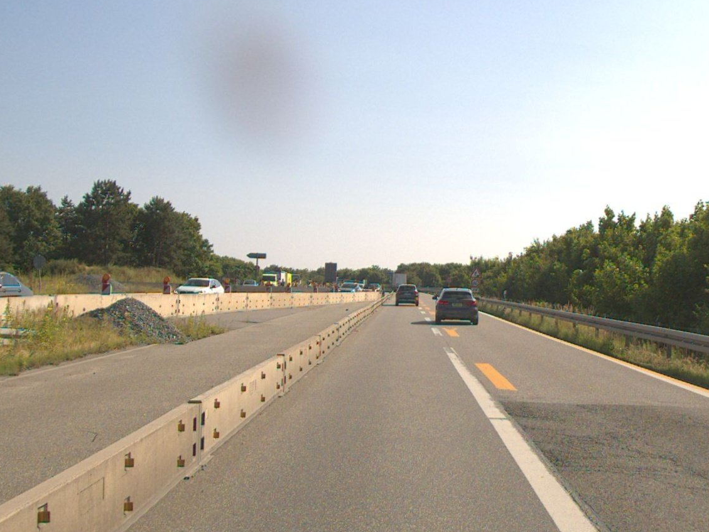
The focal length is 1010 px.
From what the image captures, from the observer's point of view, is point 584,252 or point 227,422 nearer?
point 227,422

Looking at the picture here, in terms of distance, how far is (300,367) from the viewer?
16.3 metres

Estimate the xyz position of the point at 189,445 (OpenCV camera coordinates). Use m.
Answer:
(-1.28, 1.33, 8.00)

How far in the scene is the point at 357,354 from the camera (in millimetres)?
22682

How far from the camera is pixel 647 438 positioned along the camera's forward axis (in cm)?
1039

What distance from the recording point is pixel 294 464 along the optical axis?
8.71m

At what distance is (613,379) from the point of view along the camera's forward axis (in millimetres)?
17490

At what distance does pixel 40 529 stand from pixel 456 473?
166 inches

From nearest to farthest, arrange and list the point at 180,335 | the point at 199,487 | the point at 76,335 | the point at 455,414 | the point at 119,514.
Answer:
the point at 119,514
the point at 199,487
the point at 455,414
the point at 76,335
the point at 180,335

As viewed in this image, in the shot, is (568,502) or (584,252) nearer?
(568,502)

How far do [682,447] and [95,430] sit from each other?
590 centimetres

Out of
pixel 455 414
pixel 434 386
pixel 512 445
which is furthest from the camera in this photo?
pixel 434 386

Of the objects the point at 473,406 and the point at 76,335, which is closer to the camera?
the point at 473,406

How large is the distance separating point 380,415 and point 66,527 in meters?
7.16

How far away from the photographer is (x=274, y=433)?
10.4 metres

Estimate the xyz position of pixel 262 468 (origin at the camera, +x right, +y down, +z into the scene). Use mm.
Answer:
(-754, 1591, 8401)

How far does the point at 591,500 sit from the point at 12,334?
13.7 m

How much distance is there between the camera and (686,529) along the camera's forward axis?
252 inches

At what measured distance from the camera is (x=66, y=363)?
18725mm

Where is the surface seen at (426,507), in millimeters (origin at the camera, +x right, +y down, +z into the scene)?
(490, 1575, 6907)

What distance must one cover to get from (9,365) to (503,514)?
12.3m

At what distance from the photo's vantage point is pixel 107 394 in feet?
46.0

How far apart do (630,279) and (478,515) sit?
125ft
